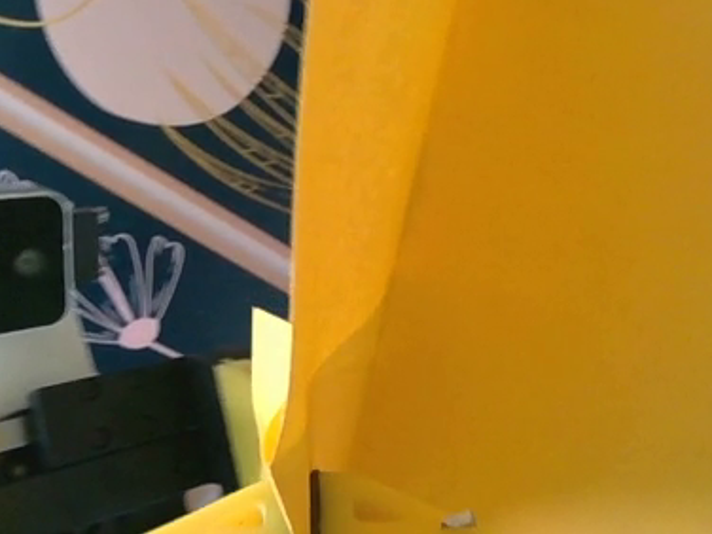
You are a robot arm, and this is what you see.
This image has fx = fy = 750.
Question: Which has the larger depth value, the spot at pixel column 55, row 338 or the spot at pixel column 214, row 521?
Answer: The spot at pixel column 55, row 338.

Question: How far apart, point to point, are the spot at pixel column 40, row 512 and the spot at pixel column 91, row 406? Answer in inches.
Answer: 1.3 inches.

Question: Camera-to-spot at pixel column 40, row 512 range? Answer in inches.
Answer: 8.4 inches.

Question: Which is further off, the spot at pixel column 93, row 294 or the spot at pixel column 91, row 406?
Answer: The spot at pixel column 93, row 294.

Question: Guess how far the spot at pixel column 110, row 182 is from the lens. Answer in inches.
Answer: 29.1 inches.

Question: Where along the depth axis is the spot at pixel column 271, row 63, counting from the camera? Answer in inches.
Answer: 30.5 inches.

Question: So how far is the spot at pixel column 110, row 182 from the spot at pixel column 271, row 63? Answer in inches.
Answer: 8.2 inches.

